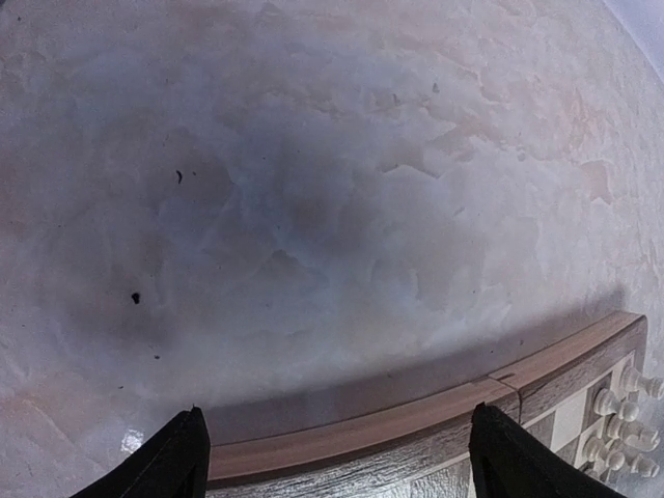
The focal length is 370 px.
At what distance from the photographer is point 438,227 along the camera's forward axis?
151 mm

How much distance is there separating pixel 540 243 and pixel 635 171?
144 millimetres

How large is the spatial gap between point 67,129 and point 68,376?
0.090m

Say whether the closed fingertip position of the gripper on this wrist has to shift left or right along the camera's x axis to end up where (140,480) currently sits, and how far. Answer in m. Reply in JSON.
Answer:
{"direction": "left", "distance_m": 0.042}

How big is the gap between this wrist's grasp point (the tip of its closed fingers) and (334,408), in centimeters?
4.6

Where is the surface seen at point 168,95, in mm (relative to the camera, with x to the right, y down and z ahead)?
(-59, -55, 116)

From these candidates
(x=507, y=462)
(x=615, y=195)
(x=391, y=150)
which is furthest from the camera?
(x=615, y=195)

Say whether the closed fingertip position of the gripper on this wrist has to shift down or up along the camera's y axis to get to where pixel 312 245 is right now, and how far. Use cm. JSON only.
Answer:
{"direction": "up", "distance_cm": 5.2}

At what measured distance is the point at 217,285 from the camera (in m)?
0.123

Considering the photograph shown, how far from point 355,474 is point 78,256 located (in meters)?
0.125

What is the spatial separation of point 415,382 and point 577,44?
24.7 cm

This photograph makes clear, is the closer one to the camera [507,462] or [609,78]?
[507,462]

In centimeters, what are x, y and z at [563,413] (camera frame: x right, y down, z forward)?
(12.0, 8.5, 15.2)

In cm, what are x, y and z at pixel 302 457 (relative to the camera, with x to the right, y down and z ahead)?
(-1.1, 7.3, 11.5)

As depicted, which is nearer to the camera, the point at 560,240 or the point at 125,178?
the point at 125,178

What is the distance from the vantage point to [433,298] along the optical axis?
0.151 meters

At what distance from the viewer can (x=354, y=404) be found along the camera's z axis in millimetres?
141

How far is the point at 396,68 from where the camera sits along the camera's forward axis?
14.3 centimetres

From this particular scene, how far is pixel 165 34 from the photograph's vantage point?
4.46 inches

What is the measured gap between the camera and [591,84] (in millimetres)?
193

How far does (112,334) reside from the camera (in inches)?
4.38

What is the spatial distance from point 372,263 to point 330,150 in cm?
4.6

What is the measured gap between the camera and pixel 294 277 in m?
0.132

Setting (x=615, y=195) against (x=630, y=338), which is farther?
(x=615, y=195)

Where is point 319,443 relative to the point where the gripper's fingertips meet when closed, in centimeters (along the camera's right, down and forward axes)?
(-0.6, 2.1, 2.9)

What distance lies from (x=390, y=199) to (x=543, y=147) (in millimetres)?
103

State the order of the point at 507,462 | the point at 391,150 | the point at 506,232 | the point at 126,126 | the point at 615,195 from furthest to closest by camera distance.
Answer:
the point at 615,195 → the point at 506,232 → the point at 391,150 → the point at 126,126 → the point at 507,462
